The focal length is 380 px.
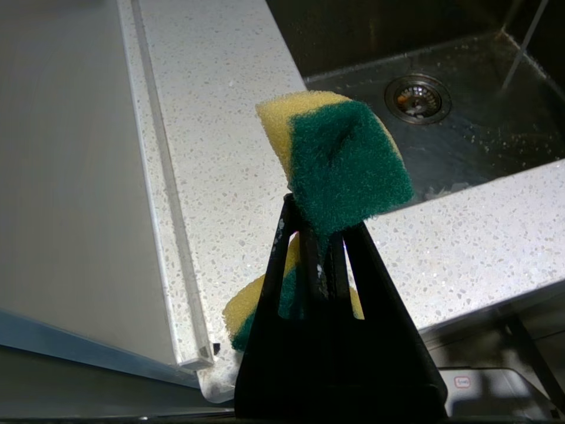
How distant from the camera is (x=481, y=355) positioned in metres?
1.023

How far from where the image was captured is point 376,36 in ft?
2.201

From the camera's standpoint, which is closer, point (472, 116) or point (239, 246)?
point (239, 246)

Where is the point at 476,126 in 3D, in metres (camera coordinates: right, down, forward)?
(0.330, -0.146, 0.649)

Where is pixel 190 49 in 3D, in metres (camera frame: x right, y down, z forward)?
(-0.108, -0.190, 0.447)

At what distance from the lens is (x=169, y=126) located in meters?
0.393

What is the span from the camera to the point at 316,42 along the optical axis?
647 mm

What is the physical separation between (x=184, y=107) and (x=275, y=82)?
0.331ft

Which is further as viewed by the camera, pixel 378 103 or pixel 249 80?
pixel 378 103

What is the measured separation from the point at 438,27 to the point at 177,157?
1.885ft

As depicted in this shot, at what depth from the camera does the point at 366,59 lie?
70.5 cm

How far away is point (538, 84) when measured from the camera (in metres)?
0.678

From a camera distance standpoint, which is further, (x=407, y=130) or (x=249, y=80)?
(x=407, y=130)

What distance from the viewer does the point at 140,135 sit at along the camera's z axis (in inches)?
13.13

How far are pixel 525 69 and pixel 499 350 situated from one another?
28.99 inches

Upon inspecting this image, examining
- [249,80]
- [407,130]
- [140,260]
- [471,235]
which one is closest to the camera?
[140,260]

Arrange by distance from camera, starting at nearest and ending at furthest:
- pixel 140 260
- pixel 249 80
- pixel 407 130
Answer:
pixel 140 260 < pixel 249 80 < pixel 407 130

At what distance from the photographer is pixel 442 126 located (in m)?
0.652

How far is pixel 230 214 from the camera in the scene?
1.119ft

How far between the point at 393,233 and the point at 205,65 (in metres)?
0.281

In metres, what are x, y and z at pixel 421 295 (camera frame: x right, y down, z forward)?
(0.108, 0.065, 0.296)

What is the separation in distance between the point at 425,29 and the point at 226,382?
682 mm

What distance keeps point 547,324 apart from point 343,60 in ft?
2.628
